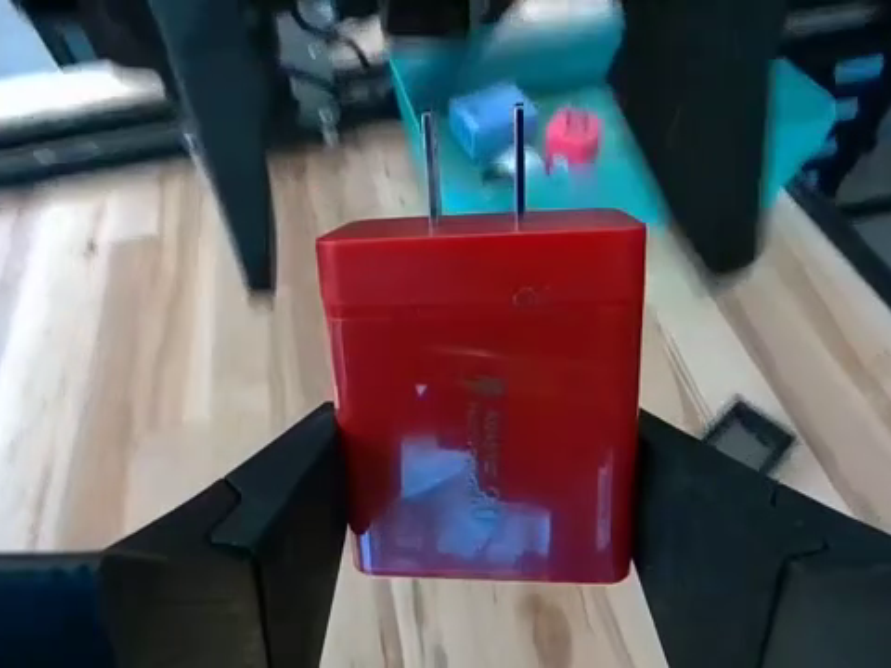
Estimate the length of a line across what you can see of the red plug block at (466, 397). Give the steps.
Physical span ≈ 4.3 cm
Edge pixels: (335, 397), (637, 397)
Span in pixels = 637 − 335 = 302 px
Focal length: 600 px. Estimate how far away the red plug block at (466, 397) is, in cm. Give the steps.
Distance = focal length × physical span ÷ span in pixels = 600 × 4.3 ÷ 302 = 8.5 cm
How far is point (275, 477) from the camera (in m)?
0.077
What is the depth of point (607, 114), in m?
0.490
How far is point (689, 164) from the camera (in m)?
0.110
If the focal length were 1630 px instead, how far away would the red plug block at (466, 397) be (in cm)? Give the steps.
Distance = focal length × physical span ÷ span in pixels = 1630 × 4.3 ÷ 302 = 23.2 cm
